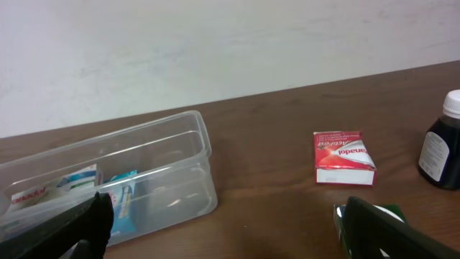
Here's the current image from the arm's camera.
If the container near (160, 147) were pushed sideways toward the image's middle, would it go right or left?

Right.

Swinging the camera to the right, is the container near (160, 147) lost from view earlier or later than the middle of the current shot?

Earlier.

